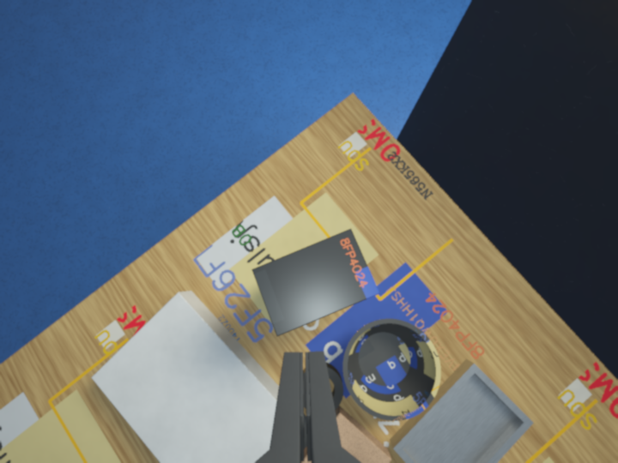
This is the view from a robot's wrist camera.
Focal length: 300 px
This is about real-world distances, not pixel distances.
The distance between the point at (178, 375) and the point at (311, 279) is 21.1 cm.
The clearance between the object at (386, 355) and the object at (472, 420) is 2.1 cm.
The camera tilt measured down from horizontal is 81°.
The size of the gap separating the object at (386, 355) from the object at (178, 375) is 6.2 cm.
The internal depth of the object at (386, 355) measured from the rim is 3.7 cm.
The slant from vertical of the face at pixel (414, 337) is 22°.
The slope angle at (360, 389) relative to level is 68°.
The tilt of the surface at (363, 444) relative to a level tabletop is 0°.
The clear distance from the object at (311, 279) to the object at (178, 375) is 7.2 cm.
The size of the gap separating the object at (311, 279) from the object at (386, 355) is 3.6 cm.
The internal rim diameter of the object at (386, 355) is 9.2 cm.
